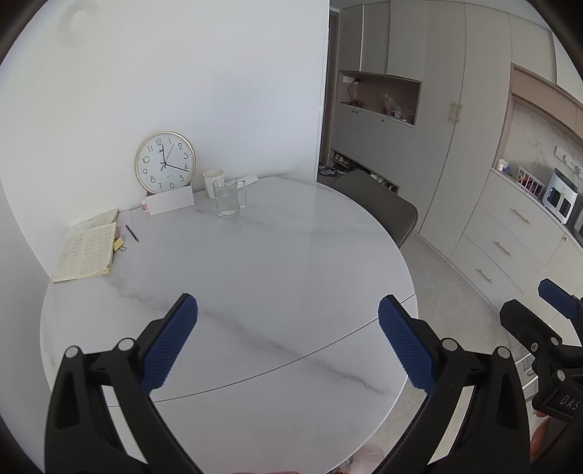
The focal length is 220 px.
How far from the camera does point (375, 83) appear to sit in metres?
1.97

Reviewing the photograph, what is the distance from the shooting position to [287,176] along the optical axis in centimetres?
106.1

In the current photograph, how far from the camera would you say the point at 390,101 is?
1871 millimetres

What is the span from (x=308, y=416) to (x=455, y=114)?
1999 millimetres

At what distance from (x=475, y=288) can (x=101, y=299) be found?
92.60 inches

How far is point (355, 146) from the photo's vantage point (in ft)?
7.87

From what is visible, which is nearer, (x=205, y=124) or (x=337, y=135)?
(x=205, y=124)

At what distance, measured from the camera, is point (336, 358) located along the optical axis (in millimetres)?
406

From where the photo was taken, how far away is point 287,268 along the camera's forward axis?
60.0 cm

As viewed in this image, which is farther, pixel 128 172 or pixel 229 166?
pixel 229 166

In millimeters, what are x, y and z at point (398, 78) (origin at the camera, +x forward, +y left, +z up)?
(1507, -1035, 1477)

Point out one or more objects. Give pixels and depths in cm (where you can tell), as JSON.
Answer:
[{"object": "pen", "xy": [132, 232], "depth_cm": 68.5}, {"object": "grey chair", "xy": [383, 204], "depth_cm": 80.5}, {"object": "white cup", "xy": [211, 181]}, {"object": "clock", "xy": [165, 162], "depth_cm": 74.9}, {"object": "round white marble table", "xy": [255, 277], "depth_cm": 57.1}, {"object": "glass jug", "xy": [228, 197]}]

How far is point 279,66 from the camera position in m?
0.74

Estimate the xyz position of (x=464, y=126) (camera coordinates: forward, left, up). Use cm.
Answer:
(114.8, -135.0, 84.6)

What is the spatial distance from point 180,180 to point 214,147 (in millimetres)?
198

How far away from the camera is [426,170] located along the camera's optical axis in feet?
5.38

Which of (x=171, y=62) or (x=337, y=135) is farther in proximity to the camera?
(x=337, y=135)

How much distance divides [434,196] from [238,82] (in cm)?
176.9
